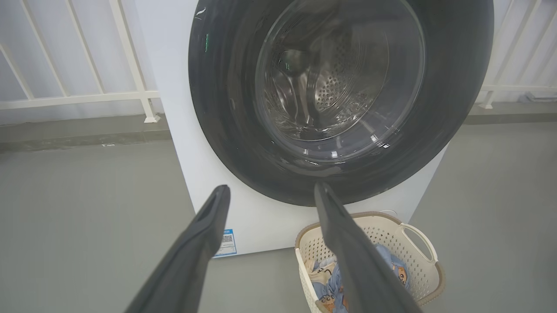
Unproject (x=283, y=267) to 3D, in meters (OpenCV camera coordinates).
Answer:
(0.014, 0.308, 0.557)

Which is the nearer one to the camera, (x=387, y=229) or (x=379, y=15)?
(x=379, y=15)

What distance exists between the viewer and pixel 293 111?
1.380 ft

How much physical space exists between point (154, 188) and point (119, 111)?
577 millimetres

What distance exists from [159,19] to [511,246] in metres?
1.02

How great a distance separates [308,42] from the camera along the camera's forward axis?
13.88 inches

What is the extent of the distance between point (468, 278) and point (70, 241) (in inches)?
43.66

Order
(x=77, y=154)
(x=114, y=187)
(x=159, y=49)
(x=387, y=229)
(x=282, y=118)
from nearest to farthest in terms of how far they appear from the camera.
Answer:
(x=159, y=49), (x=282, y=118), (x=387, y=229), (x=114, y=187), (x=77, y=154)

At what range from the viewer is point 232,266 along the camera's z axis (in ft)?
1.83

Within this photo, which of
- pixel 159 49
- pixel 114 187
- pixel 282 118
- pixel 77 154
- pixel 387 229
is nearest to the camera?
pixel 159 49

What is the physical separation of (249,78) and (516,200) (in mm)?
1069

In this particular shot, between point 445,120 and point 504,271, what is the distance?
0.51 metres

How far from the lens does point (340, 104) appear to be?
0.44 m

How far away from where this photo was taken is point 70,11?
761mm

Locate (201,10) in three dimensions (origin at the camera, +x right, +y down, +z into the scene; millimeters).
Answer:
(-92, -168, 252)

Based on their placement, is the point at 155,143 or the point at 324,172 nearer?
the point at 324,172

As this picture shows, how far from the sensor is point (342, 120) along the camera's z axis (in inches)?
17.76

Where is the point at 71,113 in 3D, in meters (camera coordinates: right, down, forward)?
(-1.068, -0.191, 1.062)

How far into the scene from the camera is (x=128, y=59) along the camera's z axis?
90.7 centimetres

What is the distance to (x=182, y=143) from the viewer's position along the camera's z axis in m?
0.37

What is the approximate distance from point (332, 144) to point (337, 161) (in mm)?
43

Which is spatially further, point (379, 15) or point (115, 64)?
point (115, 64)

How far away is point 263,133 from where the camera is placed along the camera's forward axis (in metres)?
0.39
